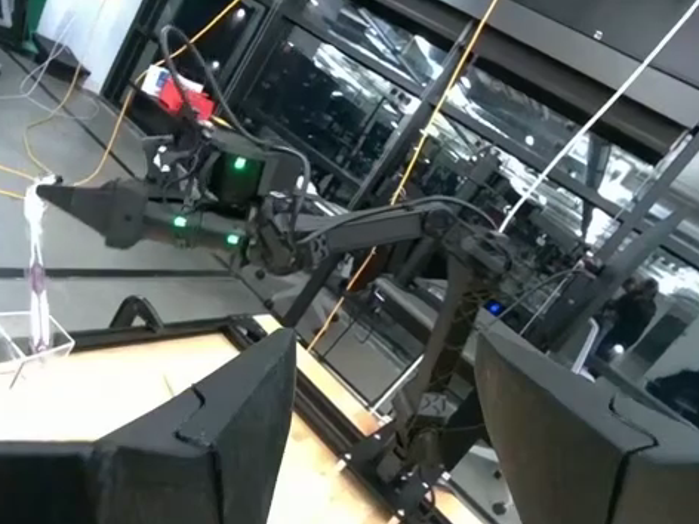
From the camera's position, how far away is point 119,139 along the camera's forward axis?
4137mm

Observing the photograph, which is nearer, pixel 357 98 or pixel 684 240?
pixel 684 240

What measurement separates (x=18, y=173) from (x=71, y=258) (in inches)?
31.23

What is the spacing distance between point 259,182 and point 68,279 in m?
2.063

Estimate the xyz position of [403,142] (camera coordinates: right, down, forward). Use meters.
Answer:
(0.413, -0.915, 3.703)

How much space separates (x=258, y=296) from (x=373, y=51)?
7.081ft

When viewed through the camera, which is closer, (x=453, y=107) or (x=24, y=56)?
(x=453, y=107)

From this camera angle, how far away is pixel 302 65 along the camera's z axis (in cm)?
408.0

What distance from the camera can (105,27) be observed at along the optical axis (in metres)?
4.617

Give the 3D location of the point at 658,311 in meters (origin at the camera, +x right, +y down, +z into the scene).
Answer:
(2.058, 0.332, 3.207)

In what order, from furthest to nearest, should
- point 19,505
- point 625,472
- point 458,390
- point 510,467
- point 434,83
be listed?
1. point 434,83
2. point 458,390
3. point 510,467
4. point 625,472
5. point 19,505

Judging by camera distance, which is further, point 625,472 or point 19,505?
point 625,472

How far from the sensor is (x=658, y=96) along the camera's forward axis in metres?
2.889

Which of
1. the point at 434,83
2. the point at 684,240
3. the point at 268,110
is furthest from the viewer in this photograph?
the point at 268,110

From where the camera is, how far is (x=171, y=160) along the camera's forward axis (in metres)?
0.471

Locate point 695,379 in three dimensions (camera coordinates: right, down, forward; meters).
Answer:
(2.242, 0.765, 3.112)

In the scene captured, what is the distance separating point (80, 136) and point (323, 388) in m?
3.685

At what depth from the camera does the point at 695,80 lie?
2811 millimetres

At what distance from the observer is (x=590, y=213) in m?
3.269

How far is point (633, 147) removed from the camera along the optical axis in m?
3.110

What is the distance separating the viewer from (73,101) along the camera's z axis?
429.7 cm

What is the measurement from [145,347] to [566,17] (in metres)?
3.375

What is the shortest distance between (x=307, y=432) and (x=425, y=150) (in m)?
3.184
